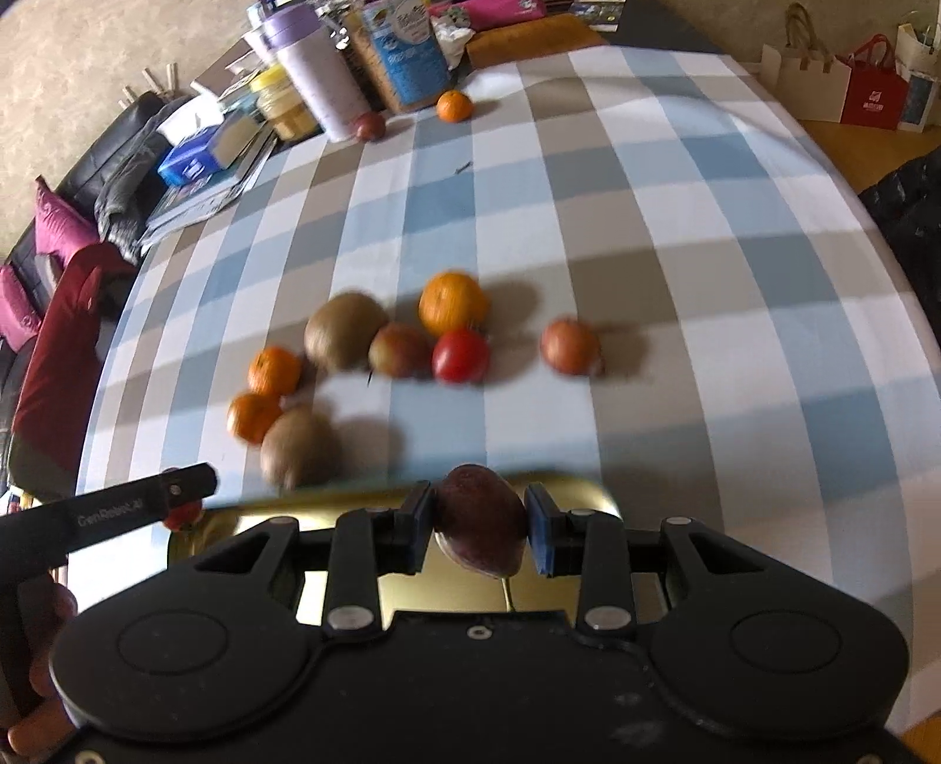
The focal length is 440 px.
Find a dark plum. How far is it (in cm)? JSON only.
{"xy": [480, 520], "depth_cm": 12.5}
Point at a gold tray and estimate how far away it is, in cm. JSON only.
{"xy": [589, 494], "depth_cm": 21.3}
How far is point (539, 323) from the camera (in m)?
0.284
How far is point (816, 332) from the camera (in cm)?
22.5
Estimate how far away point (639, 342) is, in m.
0.259
